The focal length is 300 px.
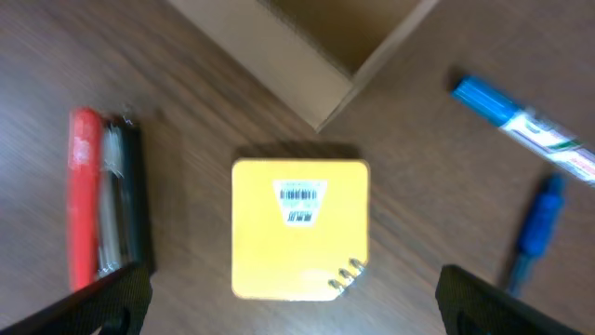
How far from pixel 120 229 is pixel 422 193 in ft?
0.60

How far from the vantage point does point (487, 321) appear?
0.234 ft

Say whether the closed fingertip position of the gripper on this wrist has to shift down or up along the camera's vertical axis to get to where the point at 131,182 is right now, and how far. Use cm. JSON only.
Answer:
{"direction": "up", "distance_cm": 2.6}

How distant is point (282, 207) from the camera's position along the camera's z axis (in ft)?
0.57

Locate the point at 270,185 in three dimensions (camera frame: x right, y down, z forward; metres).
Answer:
(-0.014, 0.011, 0.174)

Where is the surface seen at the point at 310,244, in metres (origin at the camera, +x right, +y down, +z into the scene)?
(0.009, 0.045, 0.174)

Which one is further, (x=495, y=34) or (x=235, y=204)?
(x=495, y=34)

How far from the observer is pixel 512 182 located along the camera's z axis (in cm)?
19.6

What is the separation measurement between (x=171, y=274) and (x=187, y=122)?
0.09 meters

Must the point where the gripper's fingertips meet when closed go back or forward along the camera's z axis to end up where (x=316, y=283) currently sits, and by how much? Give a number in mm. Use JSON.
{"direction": "forward", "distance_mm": 80}

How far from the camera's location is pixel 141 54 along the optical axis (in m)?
0.18

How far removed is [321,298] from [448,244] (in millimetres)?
90

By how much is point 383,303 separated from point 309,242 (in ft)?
0.22

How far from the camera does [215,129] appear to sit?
187 mm

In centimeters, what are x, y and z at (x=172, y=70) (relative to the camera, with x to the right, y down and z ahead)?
(-7.6, -6.0, 18.6)

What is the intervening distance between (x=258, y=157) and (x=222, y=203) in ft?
0.12

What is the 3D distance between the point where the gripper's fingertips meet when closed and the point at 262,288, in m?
0.09

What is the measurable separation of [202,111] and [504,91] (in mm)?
195

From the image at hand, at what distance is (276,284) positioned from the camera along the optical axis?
0.17 meters

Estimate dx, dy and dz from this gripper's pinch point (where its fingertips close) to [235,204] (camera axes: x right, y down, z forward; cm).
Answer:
(-3.4, -1.3, 8.0)

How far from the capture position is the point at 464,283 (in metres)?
0.08

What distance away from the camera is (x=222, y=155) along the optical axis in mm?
187

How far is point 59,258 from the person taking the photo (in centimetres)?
18.3
